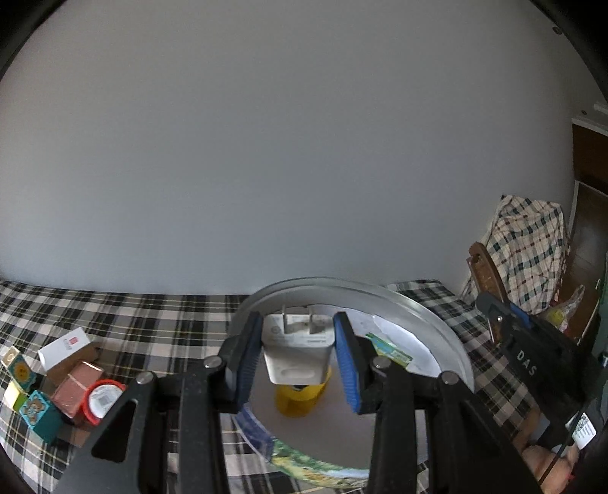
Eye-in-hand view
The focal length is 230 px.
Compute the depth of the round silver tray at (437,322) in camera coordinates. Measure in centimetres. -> roughly 25.8 centimetres
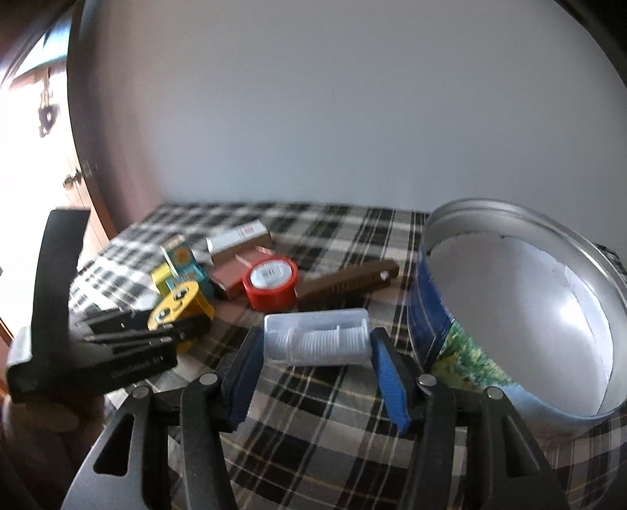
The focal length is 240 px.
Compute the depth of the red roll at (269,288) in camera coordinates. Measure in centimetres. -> roughly 20.5 centimetres
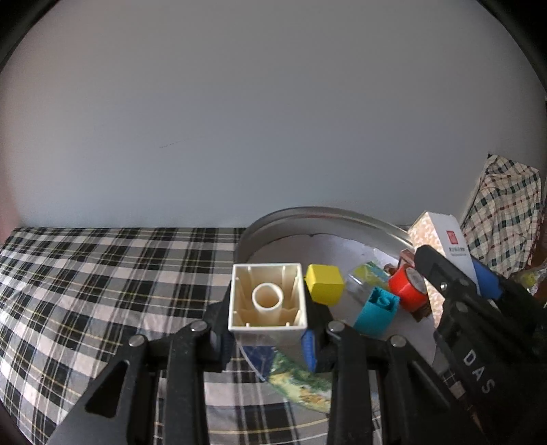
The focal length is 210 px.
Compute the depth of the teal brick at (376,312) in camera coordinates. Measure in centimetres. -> roughly 16.2 centimetres
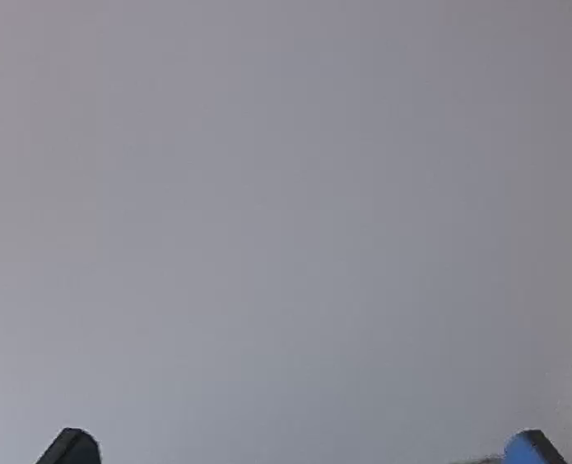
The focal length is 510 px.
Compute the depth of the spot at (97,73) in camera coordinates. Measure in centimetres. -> roughly 43.9 centimetres
